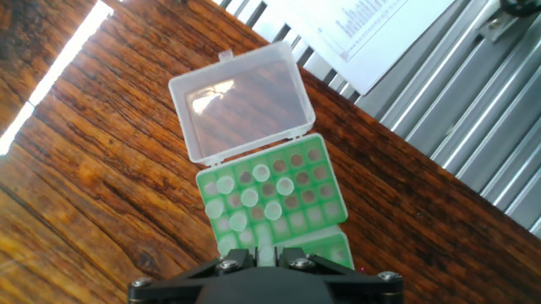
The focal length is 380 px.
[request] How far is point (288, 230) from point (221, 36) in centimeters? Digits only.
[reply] 26.1
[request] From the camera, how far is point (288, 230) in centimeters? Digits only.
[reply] 34.9
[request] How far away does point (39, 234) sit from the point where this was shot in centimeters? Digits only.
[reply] 49.6
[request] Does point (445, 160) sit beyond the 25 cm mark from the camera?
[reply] yes
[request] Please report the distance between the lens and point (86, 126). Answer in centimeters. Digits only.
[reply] 48.7
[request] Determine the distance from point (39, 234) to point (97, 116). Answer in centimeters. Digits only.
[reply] 17.2
